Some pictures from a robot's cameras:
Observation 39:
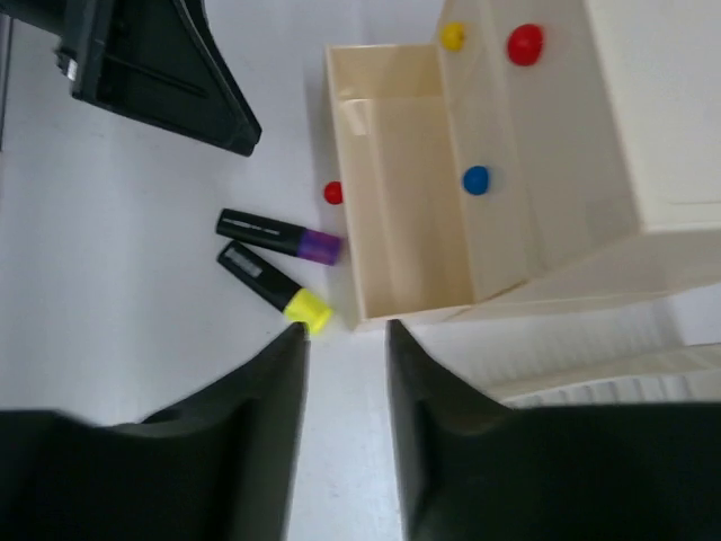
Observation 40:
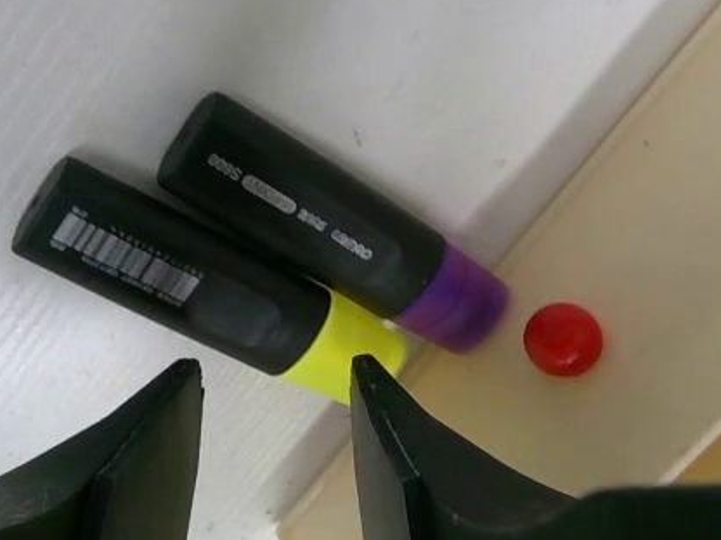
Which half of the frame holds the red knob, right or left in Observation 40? right
